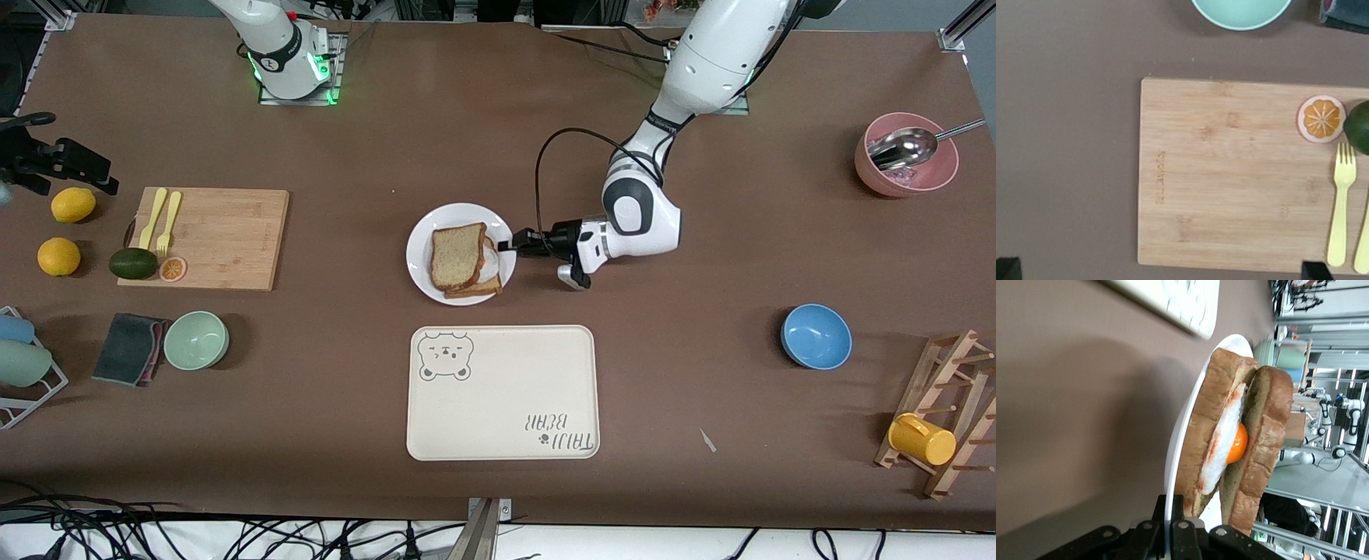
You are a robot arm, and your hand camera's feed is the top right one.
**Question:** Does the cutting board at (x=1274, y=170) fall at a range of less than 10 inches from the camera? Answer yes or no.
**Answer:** no

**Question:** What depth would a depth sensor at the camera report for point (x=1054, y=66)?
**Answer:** around 22.6 inches

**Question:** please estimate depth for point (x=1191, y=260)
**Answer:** around 24.1 inches

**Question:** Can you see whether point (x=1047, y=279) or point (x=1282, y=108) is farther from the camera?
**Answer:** point (x=1047, y=279)

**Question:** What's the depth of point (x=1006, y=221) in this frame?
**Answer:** around 24.7 inches

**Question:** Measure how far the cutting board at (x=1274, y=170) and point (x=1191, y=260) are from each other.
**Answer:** around 6.2 inches

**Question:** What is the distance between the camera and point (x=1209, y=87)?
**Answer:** around 21.8 inches

